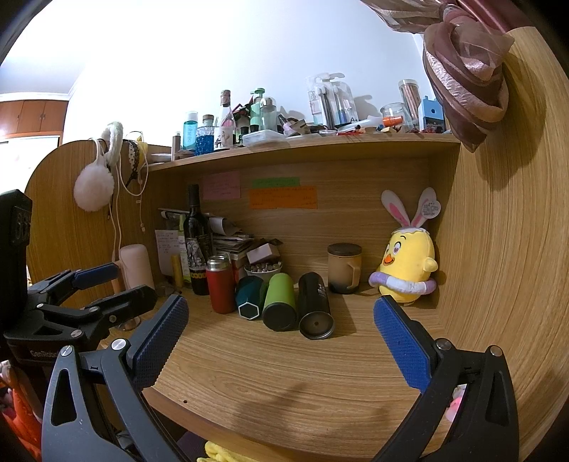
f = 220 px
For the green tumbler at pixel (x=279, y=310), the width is 5.9 cm.
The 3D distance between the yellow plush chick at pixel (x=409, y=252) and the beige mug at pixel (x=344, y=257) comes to 16.0 cm.
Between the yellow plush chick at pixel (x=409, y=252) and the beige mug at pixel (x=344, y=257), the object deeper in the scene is the beige mug.
